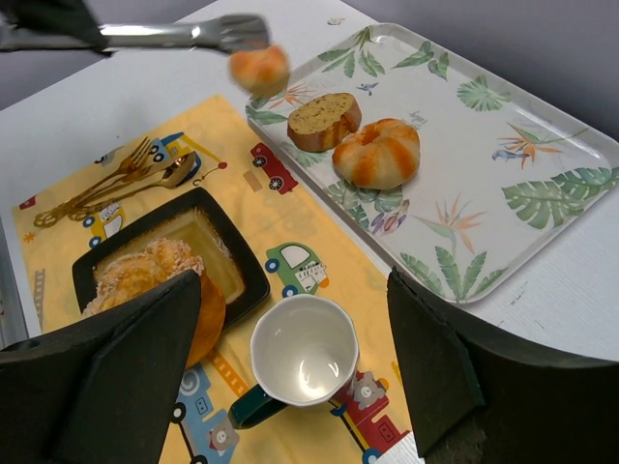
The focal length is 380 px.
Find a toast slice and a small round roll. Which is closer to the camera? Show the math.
Toast slice: pixel (324, 114), depth ~ 52.8 cm
Small round roll: pixel (259, 70), depth ~ 40.6 cm
Comparison: 40.6 < 52.8
Closer to the camera: small round roll
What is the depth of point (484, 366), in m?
0.072
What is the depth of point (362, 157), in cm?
45.5
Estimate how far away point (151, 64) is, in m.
0.716
